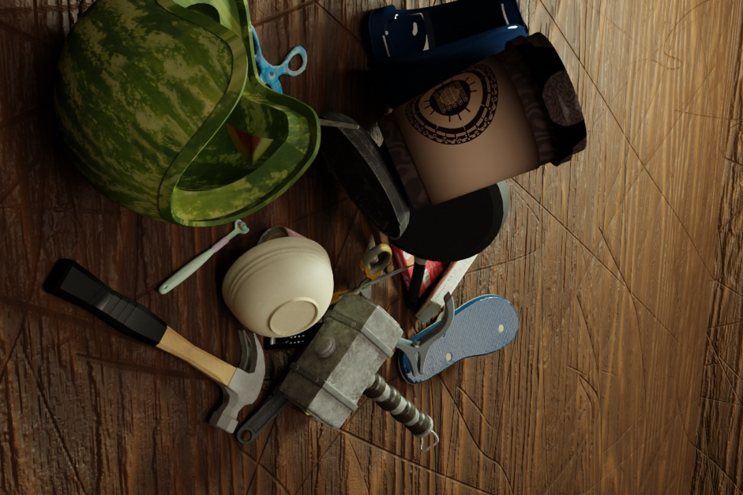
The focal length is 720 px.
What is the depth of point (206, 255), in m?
0.918
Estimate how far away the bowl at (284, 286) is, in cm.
94.7
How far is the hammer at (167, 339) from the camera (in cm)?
88.7
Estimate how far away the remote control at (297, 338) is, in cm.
108.0
